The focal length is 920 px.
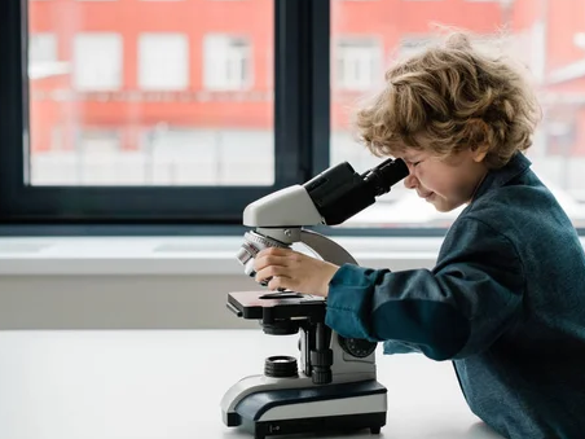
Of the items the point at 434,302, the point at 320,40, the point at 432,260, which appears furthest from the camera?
the point at 320,40

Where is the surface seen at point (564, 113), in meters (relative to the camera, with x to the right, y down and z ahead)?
(0.81, -0.31, 2.69)

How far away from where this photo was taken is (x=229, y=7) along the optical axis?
2.69 meters

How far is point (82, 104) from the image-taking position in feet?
8.95

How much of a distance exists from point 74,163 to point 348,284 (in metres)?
1.80

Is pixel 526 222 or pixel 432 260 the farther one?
pixel 432 260

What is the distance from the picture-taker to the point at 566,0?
2.68 meters

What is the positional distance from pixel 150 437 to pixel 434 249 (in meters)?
1.42

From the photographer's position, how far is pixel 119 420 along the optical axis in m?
1.21

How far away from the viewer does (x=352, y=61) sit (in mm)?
2671

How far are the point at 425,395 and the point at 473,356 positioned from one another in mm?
143

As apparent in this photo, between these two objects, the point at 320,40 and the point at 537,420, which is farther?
the point at 320,40

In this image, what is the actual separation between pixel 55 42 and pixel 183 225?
66 cm

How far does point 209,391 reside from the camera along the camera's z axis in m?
1.34

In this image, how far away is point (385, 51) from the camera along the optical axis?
106 inches

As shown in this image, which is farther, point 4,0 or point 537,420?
point 4,0

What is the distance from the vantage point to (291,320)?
3.77ft

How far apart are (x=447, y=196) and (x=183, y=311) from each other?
112cm

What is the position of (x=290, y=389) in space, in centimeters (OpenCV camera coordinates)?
(0, 22, 116)

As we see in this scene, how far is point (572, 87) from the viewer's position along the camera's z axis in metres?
2.68

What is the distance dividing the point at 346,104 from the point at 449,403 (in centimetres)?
152

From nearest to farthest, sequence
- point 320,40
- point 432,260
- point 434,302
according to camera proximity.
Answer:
1. point 434,302
2. point 432,260
3. point 320,40

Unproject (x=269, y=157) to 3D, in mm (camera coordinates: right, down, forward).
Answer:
(-67, -184, 2713)
